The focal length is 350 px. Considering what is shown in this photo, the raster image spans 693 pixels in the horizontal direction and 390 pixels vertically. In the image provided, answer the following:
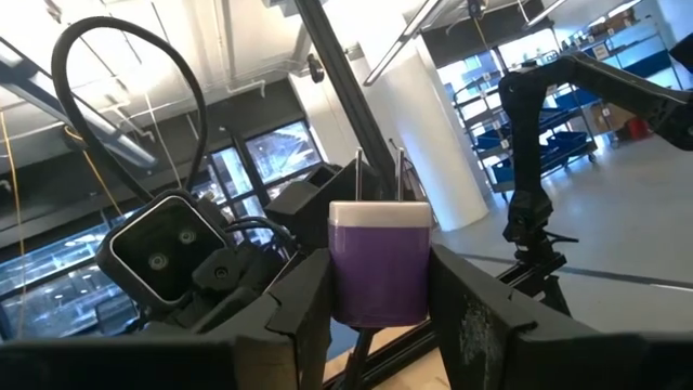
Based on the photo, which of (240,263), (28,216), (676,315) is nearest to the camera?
(240,263)

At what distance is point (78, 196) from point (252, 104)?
2323 millimetres

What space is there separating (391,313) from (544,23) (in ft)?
19.527

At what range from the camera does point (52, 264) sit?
3968mm

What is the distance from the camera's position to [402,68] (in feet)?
13.198

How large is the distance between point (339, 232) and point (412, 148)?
4205 mm

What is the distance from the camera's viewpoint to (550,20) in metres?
4.778

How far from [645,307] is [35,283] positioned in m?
5.515

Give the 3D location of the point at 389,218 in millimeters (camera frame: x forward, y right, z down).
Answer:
(96, 11, 5)

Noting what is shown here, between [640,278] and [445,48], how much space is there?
3695 mm

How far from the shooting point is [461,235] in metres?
4.168

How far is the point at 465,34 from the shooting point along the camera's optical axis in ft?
15.592

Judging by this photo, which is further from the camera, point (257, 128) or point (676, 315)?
point (257, 128)

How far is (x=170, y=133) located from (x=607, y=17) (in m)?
5.856

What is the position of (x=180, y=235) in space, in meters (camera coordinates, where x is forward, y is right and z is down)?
(0.185, -0.089, 0.020)

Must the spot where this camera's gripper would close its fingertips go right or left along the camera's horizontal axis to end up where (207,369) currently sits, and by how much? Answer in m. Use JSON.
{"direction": "left", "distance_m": 0.024}

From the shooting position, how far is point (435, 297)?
9.2cm

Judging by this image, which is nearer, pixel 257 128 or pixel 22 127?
pixel 22 127

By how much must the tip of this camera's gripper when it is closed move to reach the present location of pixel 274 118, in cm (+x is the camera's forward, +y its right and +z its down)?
(451.4, -98.9, -106.8)

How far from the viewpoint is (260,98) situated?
4.596 m

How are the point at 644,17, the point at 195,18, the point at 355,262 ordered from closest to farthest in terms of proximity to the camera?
the point at 355,262
the point at 195,18
the point at 644,17

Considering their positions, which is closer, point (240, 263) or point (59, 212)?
point (240, 263)

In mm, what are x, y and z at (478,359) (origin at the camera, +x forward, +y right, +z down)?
(71, 26, 33)

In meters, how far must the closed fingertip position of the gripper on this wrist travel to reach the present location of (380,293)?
0.014

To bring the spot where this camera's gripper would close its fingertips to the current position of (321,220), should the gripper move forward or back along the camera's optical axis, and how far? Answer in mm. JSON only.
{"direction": "forward", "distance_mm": 85}

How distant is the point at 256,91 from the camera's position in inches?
180.61

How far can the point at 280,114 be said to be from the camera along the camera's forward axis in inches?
183.00
